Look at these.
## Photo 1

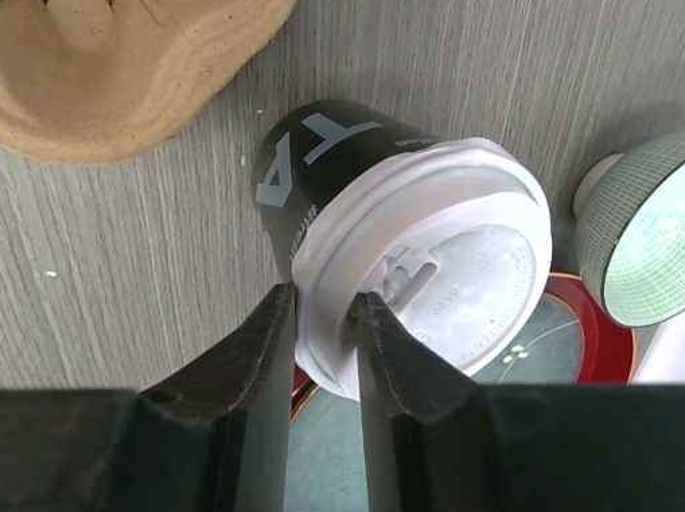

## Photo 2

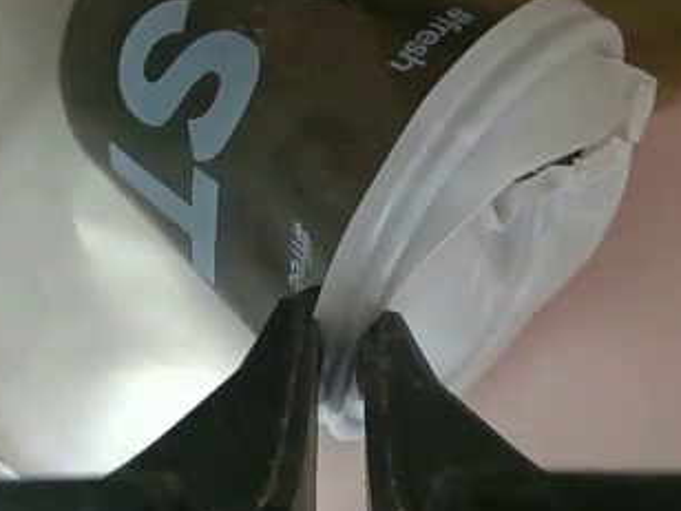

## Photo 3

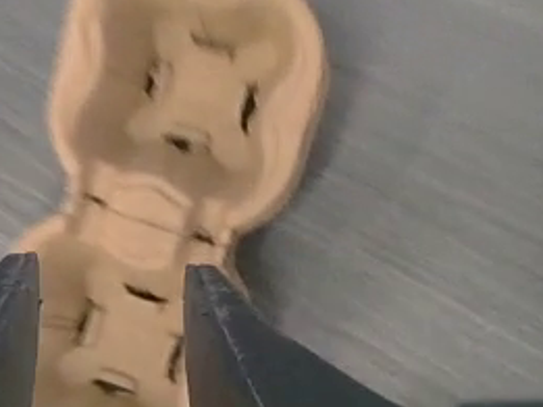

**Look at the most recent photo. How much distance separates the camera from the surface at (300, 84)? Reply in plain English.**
Approximately 12.2 inches.

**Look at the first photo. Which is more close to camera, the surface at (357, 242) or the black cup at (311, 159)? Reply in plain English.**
the surface at (357, 242)

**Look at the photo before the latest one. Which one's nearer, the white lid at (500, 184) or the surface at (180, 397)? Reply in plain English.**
Looks like the white lid at (500, 184).

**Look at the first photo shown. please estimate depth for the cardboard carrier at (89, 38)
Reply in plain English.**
It's 6.2 inches away.

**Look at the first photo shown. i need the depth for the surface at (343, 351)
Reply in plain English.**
The surface at (343, 351) sits about 6.0 inches away.

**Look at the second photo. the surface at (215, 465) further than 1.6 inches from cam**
yes

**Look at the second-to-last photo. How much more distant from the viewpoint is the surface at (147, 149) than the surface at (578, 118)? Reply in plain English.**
Roughly 0.9 inches.

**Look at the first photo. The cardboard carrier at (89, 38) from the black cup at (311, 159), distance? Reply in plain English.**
They're about 3.1 inches apart.

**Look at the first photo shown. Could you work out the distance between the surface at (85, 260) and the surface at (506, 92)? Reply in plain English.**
Best guess: 8.0 inches.

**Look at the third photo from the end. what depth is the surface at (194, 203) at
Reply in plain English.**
That's 8.6 inches.

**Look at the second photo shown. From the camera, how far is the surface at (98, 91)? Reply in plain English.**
Around 7.1 inches.

